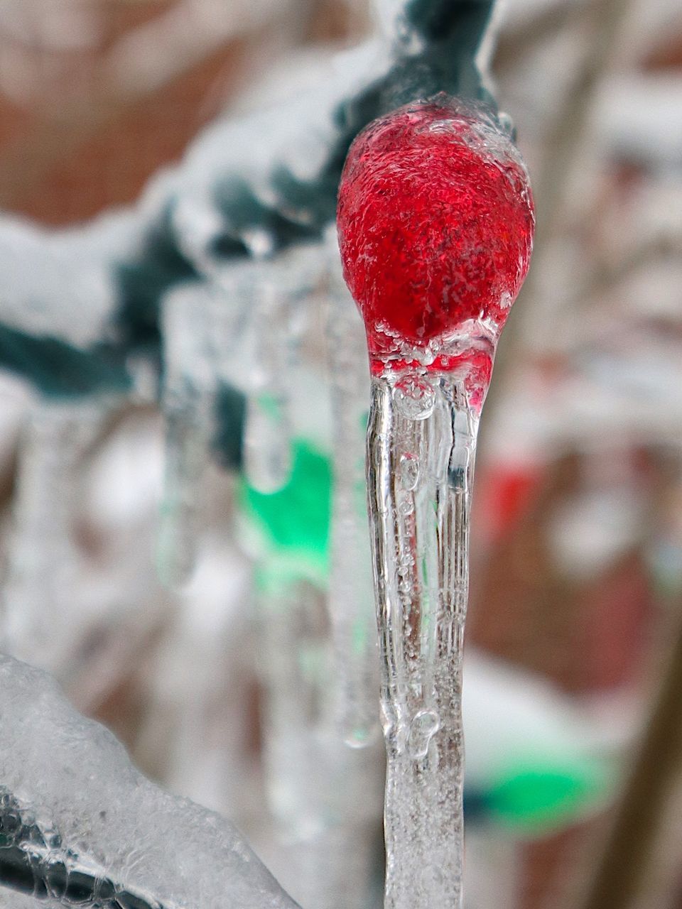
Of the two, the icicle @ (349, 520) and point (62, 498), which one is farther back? That would be point (62, 498).
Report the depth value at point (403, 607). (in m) Approximately 0.155 m.
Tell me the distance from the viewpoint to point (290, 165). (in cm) Its depth is about 18.4 cm.
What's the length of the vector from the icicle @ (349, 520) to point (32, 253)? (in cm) Somewhere around 6.2 cm.
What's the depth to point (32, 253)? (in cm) 21.2 cm, roughly.
